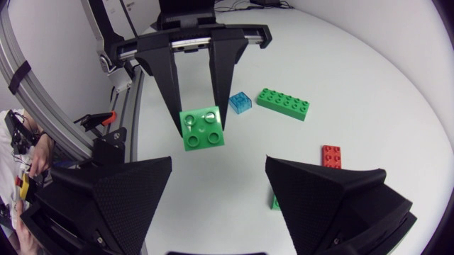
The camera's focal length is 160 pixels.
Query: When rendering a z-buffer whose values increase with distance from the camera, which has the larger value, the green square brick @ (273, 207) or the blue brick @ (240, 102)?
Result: The blue brick
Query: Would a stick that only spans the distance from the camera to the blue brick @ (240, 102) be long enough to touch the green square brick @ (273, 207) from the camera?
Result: Yes
